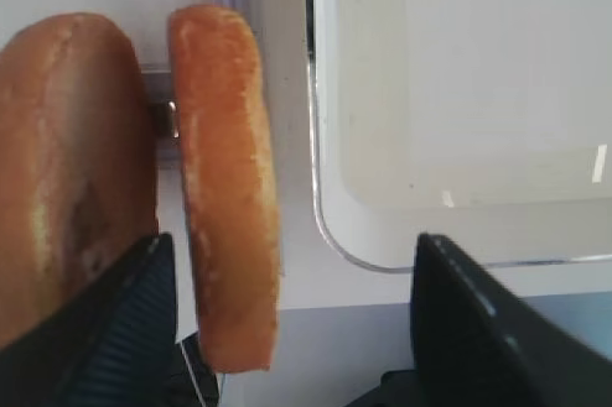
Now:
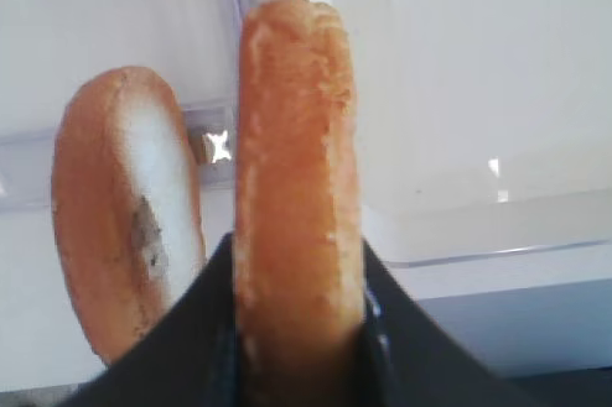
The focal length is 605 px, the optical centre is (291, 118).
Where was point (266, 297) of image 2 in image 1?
moved
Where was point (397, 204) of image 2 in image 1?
[382, 198]
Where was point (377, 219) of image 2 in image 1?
[358, 214]
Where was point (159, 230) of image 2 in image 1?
[107, 226]
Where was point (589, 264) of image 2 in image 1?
[579, 275]
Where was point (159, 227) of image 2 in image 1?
[107, 221]
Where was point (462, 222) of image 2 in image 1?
[453, 223]
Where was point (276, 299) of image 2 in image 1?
moved
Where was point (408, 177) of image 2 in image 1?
[398, 169]
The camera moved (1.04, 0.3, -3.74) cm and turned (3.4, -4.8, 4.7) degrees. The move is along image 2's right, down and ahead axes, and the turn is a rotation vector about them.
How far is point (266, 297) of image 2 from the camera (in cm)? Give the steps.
Match in image 1: it moved, so can't triangulate
Depth by eye ≈ 7.8 cm
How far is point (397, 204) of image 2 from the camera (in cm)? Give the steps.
Match in image 1: (382, 198)
Lens distortion: small
Corrected for the turn = (382, 198) rotated by (-3.4, 4.8, -4.7) degrees = (444, 226)
Disparity in x = 444 - 397 = 47 px
Pixels from centre = 444 - 291 = 153 px
Depth = (focal length * move right - pixels from centre * move ahead) / disparity = (605 * 1.04 - 153 * (-3.74)) / 47 = (629.2 - (-572.22)) / 47 = 1201.42 / 47 = 25.6 cm
